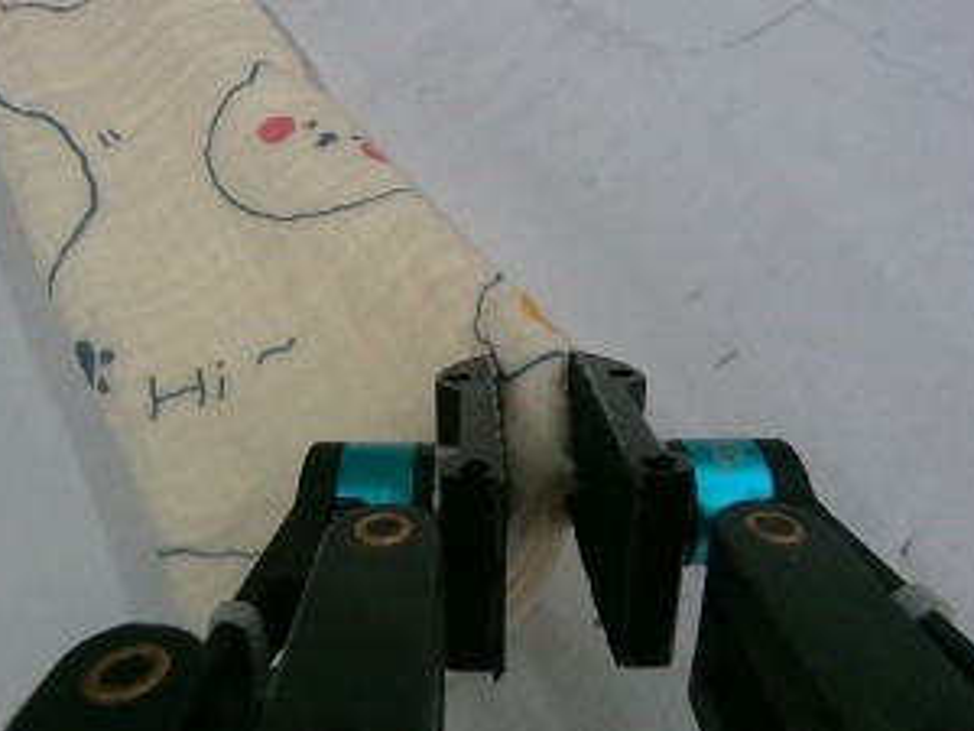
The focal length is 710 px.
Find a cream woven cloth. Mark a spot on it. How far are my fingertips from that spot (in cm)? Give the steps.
Where the fingertips would meet: at (515, 430), depth: about 11.2 cm
Cream woven cloth: at (271, 294), depth: about 12.2 cm
Forward = object depth - fingertip depth = 12.2 - 11.2 = 1.0 cm
Right of the fingertips: about -4.1 cm
Down from the fingertips: about -2.3 cm
Straight-line distance = sqrt(forward^2 + right^2 + down^2) = sqrt(1.0^2 + (-4.1)^2 + (-2.3)^2) = 4.8 cm
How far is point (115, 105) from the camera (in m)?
0.163
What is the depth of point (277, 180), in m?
0.133
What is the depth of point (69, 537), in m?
0.139
